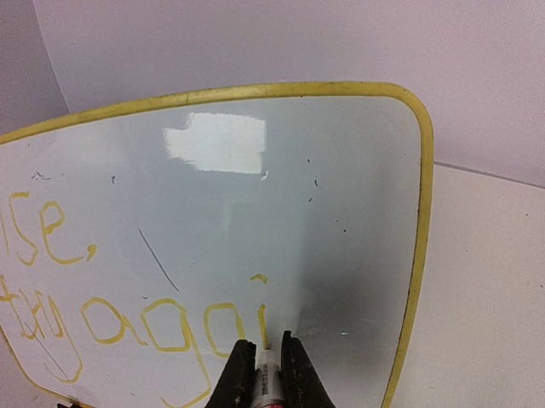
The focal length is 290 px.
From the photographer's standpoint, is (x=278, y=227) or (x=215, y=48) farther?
(x=215, y=48)

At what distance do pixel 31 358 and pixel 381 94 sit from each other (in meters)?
0.295

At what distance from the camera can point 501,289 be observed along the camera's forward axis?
0.232 meters

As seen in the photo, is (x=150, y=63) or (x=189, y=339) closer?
(x=189, y=339)

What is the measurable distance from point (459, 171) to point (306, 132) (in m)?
0.383

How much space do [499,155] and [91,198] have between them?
1.760 feet

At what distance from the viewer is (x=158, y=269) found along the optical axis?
12.8 cm

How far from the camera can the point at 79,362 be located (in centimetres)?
15.2

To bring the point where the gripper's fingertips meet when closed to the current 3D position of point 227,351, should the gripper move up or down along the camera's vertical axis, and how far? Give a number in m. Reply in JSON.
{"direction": "down", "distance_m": 0.022}

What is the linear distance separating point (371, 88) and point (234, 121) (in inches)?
2.16

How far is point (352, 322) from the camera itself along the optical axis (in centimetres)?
12.5

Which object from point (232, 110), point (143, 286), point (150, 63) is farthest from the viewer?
point (150, 63)

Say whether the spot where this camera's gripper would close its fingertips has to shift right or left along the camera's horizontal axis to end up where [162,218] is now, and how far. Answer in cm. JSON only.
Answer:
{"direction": "left", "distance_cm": 4.7}

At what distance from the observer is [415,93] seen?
37.2 cm

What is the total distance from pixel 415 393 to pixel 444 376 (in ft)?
0.105

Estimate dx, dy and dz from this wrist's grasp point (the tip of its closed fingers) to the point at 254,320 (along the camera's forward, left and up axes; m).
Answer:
(0.035, 0.008, -0.003)

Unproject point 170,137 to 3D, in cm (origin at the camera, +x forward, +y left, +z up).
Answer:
(11.3, 3.9, 2.8)

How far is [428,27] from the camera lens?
0.986 feet

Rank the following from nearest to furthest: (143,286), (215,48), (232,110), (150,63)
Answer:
1. (232,110)
2. (143,286)
3. (215,48)
4. (150,63)

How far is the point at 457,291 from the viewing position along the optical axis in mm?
242

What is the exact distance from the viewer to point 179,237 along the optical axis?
123mm

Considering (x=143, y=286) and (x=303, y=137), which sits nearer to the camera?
(x=303, y=137)

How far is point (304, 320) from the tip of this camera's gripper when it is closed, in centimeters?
3.6

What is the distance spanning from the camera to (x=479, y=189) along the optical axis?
342 millimetres

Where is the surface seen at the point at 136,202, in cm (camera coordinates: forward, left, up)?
(12.1, 5.7, 0.1)

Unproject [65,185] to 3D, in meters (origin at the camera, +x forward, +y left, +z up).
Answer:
(0.123, 0.100, 0.010)

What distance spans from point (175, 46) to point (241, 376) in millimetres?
521
